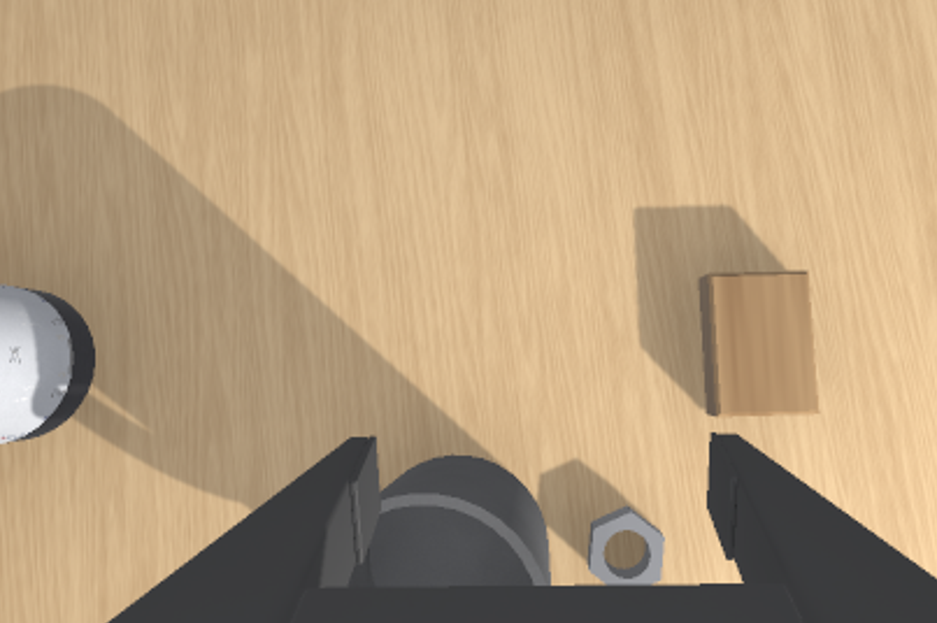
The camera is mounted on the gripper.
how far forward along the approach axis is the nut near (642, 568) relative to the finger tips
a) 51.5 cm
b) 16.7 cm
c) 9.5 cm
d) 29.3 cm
c) 9.5 cm
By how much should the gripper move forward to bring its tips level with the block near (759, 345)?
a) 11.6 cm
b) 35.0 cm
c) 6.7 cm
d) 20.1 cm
a) 11.6 cm
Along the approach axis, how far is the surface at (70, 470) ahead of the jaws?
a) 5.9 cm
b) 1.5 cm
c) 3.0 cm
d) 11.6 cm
d) 11.6 cm
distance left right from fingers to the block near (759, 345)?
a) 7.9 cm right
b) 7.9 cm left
a) 7.9 cm right
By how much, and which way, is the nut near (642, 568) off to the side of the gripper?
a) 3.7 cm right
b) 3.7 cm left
a) 3.7 cm right
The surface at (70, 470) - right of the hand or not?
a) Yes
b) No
b) No
